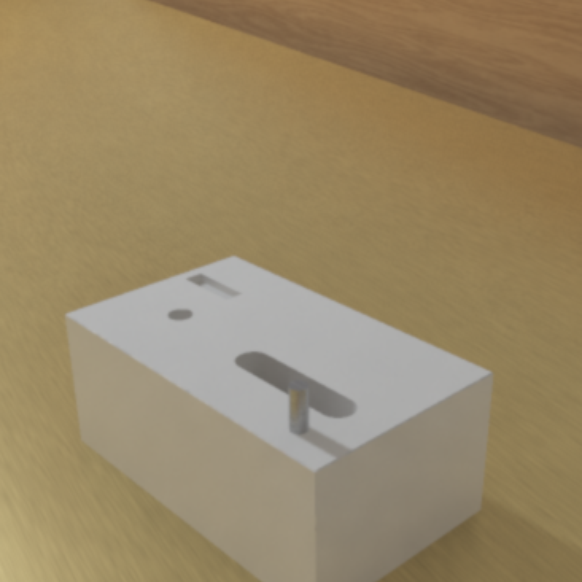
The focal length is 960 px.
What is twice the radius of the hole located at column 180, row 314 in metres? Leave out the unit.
0.01
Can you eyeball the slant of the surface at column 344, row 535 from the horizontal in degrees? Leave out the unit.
90
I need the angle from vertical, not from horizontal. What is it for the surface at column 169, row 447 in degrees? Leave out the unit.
0
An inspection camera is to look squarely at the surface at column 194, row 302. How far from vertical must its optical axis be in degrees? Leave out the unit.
2
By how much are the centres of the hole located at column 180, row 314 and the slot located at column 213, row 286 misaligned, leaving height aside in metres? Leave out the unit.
0.03
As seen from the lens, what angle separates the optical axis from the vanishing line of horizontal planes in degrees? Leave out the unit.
25
